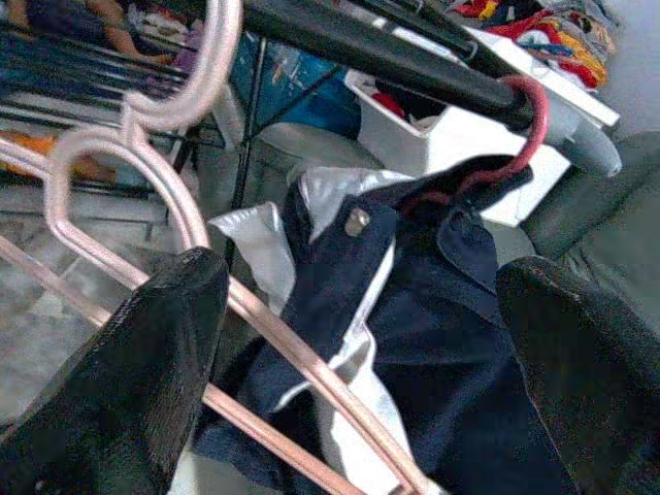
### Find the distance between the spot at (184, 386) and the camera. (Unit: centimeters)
Around 7.7cm.

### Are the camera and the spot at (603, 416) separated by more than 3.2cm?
Yes.

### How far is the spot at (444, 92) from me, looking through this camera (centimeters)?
Around 19.7cm.

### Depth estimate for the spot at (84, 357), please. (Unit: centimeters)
Around 6.2cm.

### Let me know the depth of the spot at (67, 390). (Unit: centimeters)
Around 5.7cm.

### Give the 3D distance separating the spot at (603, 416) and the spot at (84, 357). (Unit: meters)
Around 0.082m.

